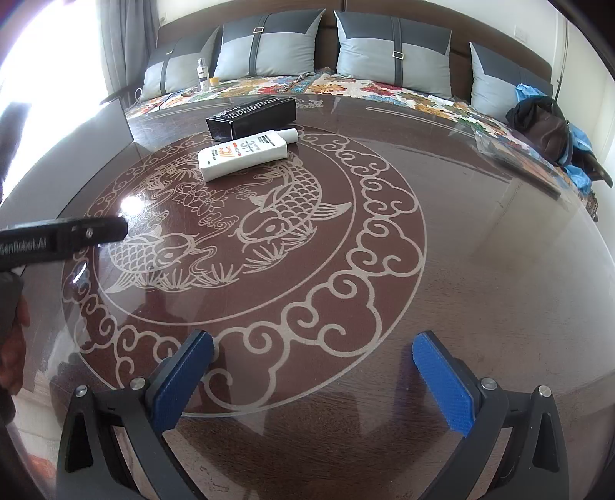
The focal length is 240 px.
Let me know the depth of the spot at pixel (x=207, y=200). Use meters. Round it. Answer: 0.18 meters
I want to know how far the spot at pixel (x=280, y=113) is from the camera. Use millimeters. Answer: 252 millimeters
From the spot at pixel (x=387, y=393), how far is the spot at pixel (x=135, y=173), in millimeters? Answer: 342 millimeters
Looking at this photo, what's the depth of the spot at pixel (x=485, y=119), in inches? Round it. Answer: 26 inches
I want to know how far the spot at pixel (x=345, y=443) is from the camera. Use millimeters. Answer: 84 millimeters
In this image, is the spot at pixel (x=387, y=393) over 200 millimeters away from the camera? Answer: nope
